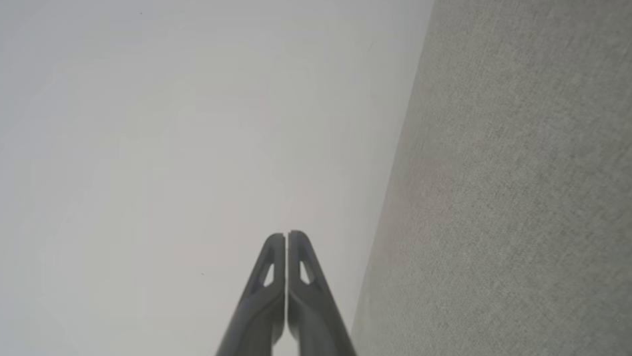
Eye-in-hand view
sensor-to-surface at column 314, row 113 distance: 20.7 in
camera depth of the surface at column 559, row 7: 6.9 in
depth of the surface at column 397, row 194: 15.8 in
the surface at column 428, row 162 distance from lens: 12.5 in
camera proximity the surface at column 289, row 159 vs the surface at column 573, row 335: the surface at column 573, row 335
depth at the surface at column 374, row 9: 19.0 in
